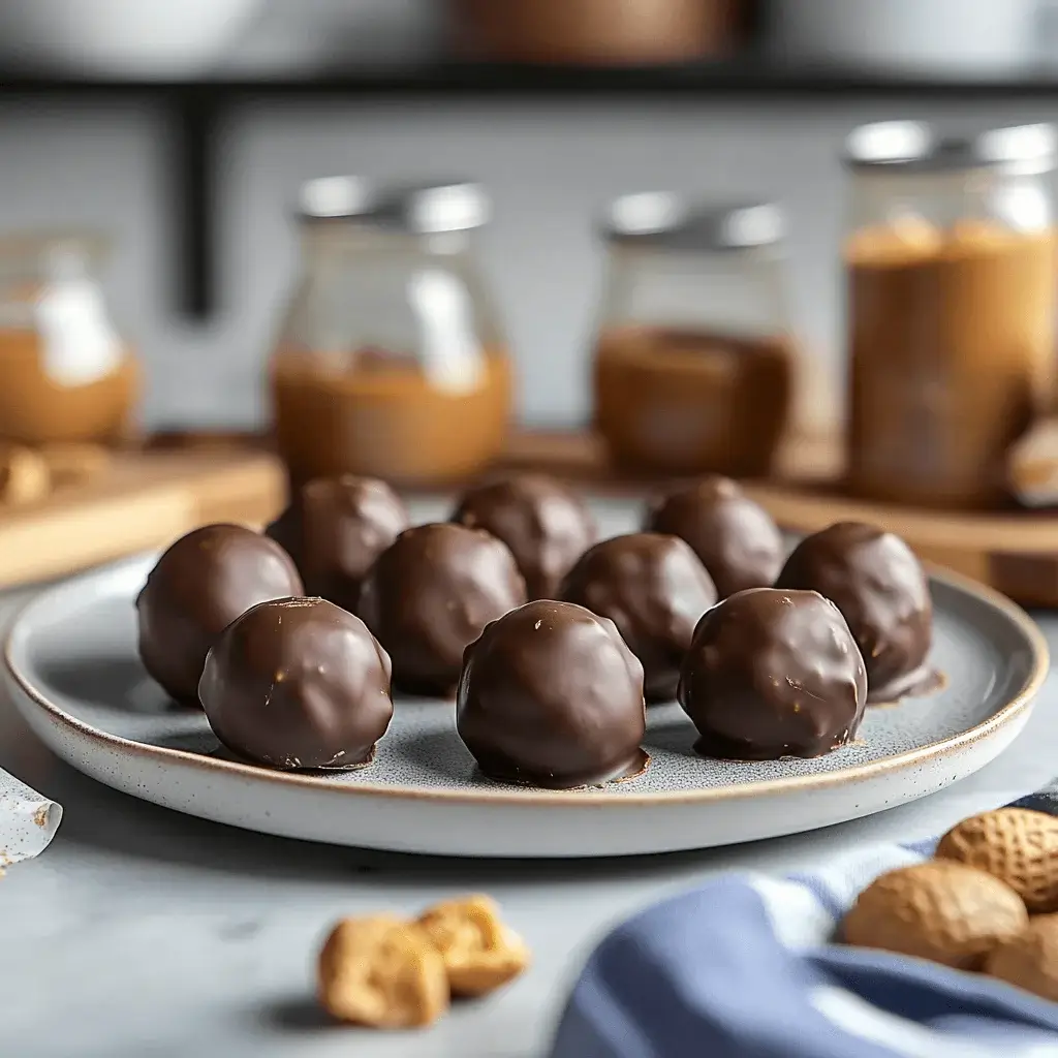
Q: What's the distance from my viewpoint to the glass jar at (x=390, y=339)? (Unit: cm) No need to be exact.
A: Close to 86 cm.
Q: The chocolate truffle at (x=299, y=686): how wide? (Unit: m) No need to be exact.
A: 0.04 m or so.
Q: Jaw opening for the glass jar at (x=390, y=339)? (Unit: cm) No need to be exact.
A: Around 9 cm, I'd say.
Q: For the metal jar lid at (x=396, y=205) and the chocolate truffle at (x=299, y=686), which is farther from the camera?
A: The farther one is the metal jar lid.
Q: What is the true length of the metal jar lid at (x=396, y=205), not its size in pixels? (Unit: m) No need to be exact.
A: Probably 0.06 m.
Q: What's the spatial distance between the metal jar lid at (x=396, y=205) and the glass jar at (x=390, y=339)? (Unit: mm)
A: Estimated: 45 mm.
